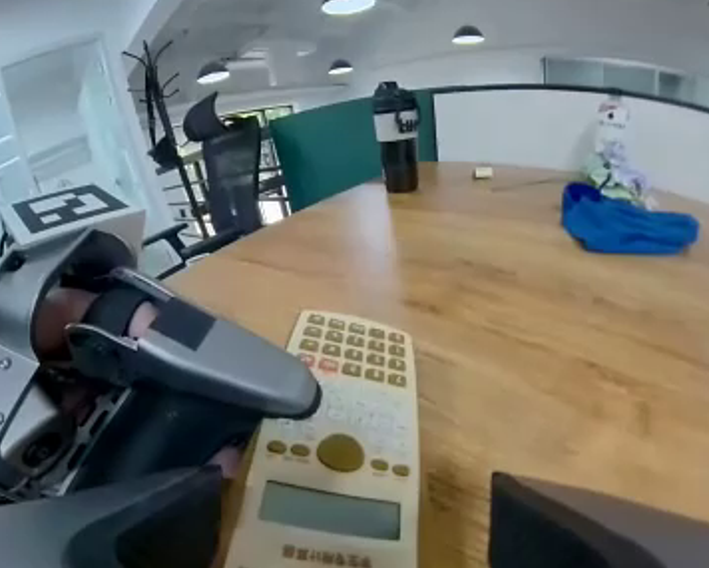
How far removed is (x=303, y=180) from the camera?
3.987ft

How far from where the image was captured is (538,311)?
0.221m

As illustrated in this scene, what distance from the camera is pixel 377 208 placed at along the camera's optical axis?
52.5 cm

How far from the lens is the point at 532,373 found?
169mm

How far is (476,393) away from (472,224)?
11.54 inches

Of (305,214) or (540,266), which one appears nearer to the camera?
(540,266)

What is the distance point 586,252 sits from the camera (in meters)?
0.297

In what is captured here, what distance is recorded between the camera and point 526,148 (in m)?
0.712

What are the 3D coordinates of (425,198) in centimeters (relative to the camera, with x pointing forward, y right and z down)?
(54.2, 12.7, -15.7)

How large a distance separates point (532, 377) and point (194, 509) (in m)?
0.188

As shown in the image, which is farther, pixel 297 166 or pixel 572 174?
pixel 297 166

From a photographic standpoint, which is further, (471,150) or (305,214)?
(471,150)

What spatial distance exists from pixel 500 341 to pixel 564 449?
0.088 m

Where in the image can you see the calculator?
(333,459)

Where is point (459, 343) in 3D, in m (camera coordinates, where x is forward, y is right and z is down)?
(0.204, 0.074, 0.041)

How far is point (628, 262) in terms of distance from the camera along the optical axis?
271 millimetres

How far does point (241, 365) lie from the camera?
106mm

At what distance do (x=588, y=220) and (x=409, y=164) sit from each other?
331 mm
